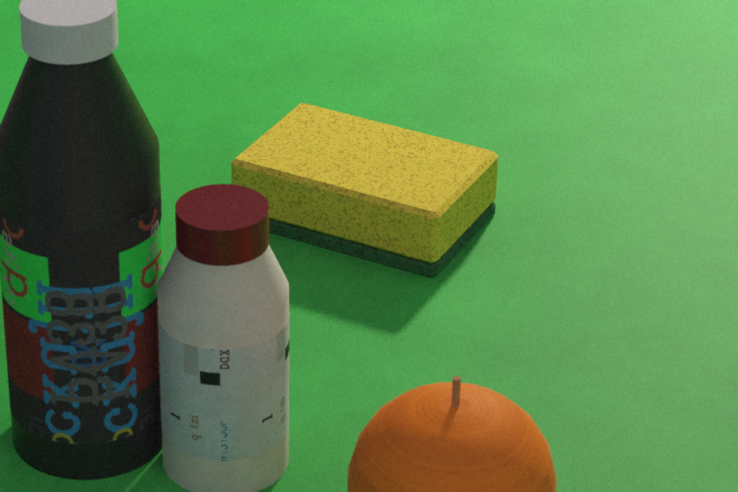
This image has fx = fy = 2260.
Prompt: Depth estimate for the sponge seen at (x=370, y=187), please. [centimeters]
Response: Approx. 87.6 cm

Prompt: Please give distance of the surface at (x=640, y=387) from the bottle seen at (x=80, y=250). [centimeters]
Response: Approx. 22.0 cm

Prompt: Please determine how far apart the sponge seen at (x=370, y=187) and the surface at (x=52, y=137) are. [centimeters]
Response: Approx. 20.3 cm

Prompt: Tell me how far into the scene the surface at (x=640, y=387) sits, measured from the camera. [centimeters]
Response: Approx. 81.4 cm

